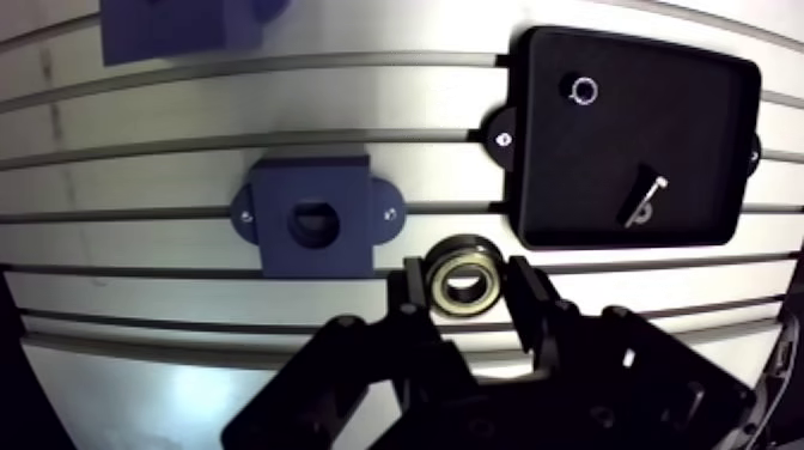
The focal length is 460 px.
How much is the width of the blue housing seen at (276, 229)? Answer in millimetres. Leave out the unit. 83
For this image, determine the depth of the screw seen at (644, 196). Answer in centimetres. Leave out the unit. 28.9
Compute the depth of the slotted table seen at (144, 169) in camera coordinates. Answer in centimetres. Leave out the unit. 29.7
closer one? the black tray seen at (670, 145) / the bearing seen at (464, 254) bearing
